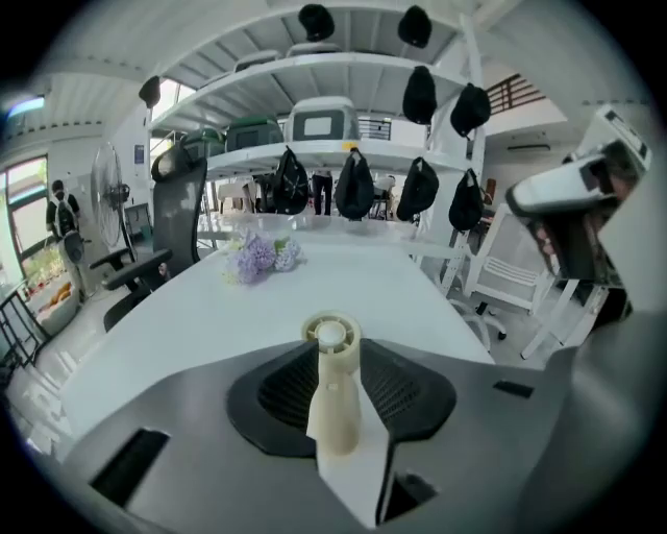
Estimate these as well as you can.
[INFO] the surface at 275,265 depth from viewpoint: 13 inches.
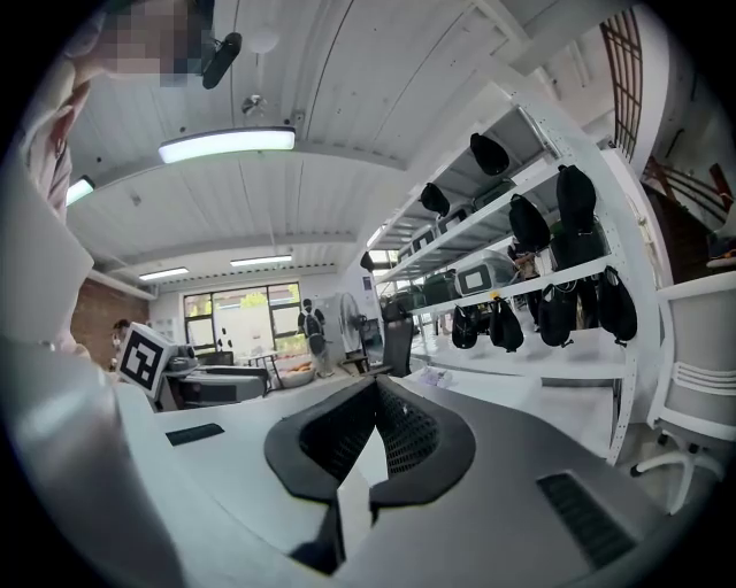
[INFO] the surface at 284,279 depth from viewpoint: 170 inches.
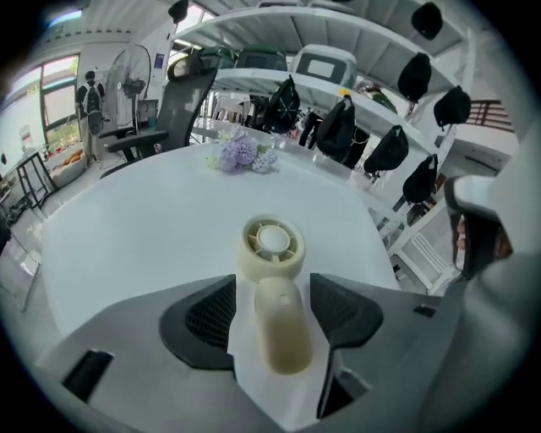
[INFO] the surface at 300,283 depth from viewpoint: 5 inches.
